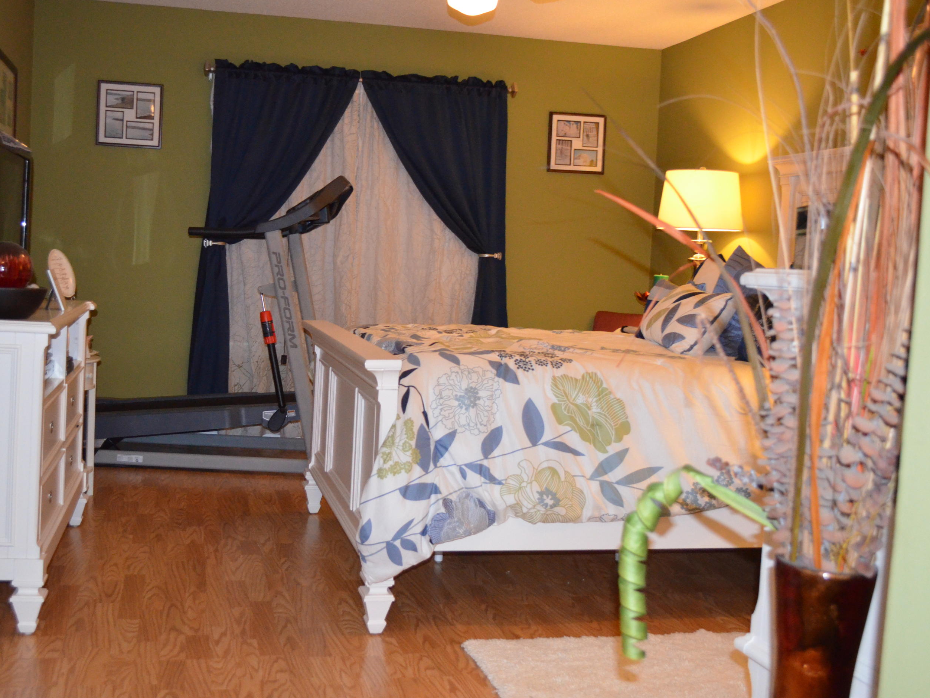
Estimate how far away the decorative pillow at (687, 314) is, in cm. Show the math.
Edge pixels: (651, 308), (718, 337)
True span ≈ 28.9 cm
Span in pixels = √((718 - 651)² + (337 - 308)²) = 73 px
Focal length ≈ 1110 px
Depth = focal length × true span / span in pixels = 1110 × 28.9 / 73 = 439.4 cm
